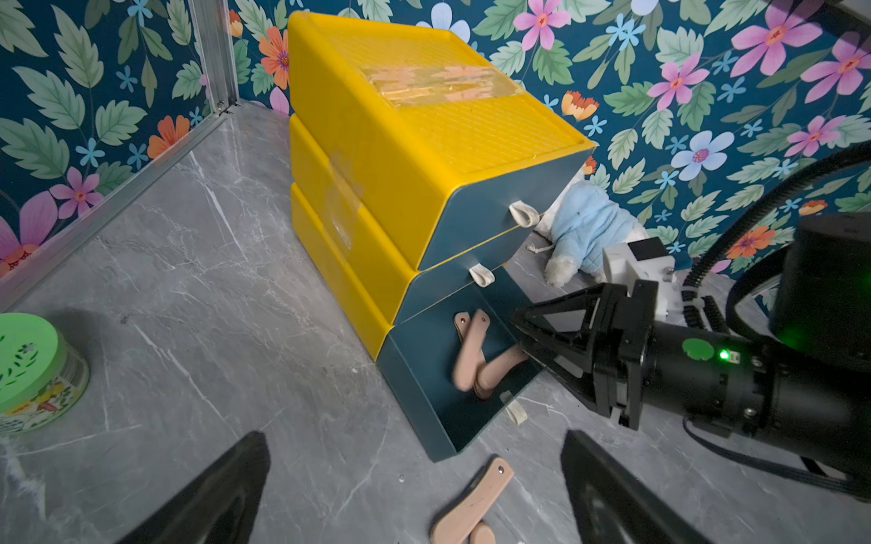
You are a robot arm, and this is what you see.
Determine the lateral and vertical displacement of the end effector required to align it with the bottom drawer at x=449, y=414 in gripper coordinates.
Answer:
Right: 3.0 cm and down: 18.1 cm
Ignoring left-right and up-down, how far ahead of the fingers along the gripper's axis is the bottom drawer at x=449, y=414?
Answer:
Approximately 16.1 cm
